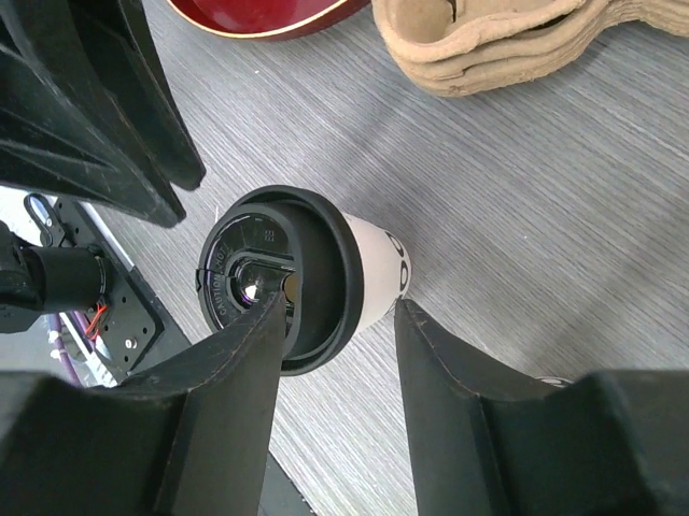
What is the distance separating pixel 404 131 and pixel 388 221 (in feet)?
0.20

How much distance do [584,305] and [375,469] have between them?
6.98 inches

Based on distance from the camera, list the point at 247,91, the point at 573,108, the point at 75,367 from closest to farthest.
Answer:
the point at 573,108 < the point at 247,91 < the point at 75,367

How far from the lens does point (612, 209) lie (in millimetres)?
229

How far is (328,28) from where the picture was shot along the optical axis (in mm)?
307

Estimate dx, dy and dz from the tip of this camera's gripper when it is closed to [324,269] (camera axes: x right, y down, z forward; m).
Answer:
(-0.006, -0.013, 0.023)

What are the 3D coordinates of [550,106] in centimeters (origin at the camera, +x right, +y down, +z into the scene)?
(11.9, -8.7, 24.2)

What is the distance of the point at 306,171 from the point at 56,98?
202 millimetres

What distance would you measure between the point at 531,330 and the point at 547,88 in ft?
0.47

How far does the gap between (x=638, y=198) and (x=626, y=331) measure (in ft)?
0.24

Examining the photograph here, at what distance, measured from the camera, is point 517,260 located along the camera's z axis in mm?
252

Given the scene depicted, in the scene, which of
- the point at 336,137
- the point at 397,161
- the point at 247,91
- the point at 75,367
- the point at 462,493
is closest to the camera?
the point at 462,493

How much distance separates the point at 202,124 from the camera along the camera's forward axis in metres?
0.36

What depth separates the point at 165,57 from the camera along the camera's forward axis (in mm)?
386

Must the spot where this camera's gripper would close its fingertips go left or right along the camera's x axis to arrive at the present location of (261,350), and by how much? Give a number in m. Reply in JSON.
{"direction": "left", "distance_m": 0.019}

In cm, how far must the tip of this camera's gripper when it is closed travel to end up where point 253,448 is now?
5.9

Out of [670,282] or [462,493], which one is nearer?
[462,493]

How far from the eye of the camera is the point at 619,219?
0.23 metres

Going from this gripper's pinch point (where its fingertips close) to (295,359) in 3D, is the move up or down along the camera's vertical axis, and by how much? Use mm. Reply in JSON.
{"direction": "down", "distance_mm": 26}

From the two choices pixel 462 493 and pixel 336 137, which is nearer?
pixel 462 493

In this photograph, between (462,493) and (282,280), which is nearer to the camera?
(462,493)

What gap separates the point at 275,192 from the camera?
191mm

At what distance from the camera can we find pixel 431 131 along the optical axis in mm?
274

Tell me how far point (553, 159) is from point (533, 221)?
3.7 centimetres

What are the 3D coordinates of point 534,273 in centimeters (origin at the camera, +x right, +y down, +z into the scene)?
(11.1, 0.9, 24.8)

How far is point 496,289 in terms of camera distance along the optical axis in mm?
257

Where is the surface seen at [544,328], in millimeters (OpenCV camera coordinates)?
(116, 42, 246)
